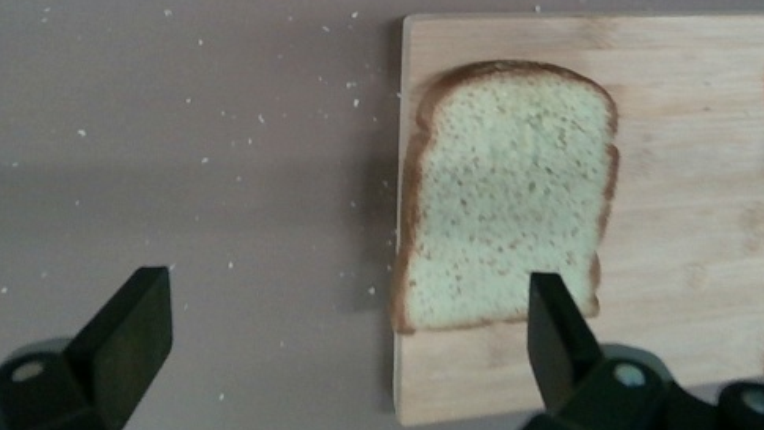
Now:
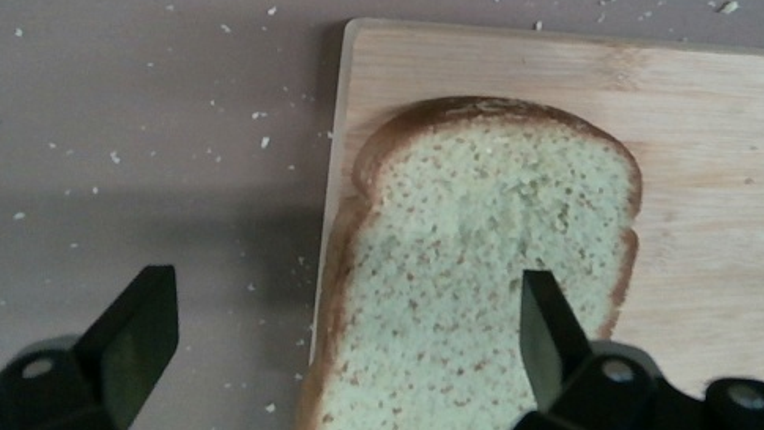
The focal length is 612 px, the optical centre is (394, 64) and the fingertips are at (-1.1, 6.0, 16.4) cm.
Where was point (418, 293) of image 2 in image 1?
[466, 194]
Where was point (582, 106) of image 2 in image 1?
[571, 62]
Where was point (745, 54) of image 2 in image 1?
[693, 16]
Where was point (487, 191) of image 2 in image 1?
[507, 123]
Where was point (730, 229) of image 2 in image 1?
[697, 145]
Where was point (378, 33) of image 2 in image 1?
[426, 23]
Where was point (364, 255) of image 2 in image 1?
[428, 169]
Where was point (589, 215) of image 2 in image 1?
[581, 135]
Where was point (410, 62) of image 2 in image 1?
[448, 40]
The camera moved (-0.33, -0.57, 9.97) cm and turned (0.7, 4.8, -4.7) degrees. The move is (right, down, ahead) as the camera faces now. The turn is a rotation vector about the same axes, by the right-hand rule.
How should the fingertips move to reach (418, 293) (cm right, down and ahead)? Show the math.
In image 1: (466, 194)
Lens distortion: small
With the camera's turn undone = (466, 194) rotated by (-0.7, -4.8, 4.7) degrees = (403, 204)
Disparity in y = 204 - 293 = -89 px
Pixels from centre = 204 - 64 = 140 px
Depth = (focal length × move down - pixels from centre × move ahead) / disparity = (612 × (-0.57) - 140 × 9.97) / (-89) = (-348.84 - 1395.8) / (-89) = -1744.64 / (-89) = 19.6 cm
Right of the camera = (x - centre x) × depth / focal length = (418 - 394) × 19.6 / 612 = 0.8 cm
Down from the camera = (y - centre y) × depth / focal length = (293 - 64) × 19.6 / 612 = 7.3 cm
Offset = (right, down, depth) - fingertips = (0.8, 7.3, 19.6) - (-1.1, 6.0, 16.4) = (1.9, 1.3, 3.2) cm
If I closed now, would that point be between the fingertips? no
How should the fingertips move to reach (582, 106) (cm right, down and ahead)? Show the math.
In image 1: (571, 62)
Lens distortion: small
With the camera's turn undone = (571, 62) rotated by (-0.7, -4.8, 4.7) degrees = (516, 82)
Disparity in x = 516 - 582 = -66 px
Pixels from centre = 516 - 394 = 122 px
Depth = (focal length × move right - pixels from centre × move ahead) / disparity = (612 × (-0.33) - 122 × 9.97) / (-66) = (-201.96 - 1216.34) / (-66) = -1418.3 / (-66) = 21.5 cm
Right of the camera = (x - centre x) × depth / focal length = (582 - 394) × 21.5 / 612 = 6.6 cm
Down from the camera = (y - centre y) × depth / focal length = (106 - 64) × 21.5 / 612 = 1.5 cm
Offset = (right, down, depth) - fingertips = (6.6, 1.5, 21.5) - (-1.1, 6.0, 16.4) = (7.7, -4.5, 5.1) cm
If I closed now, would that point be between the fingertips? no
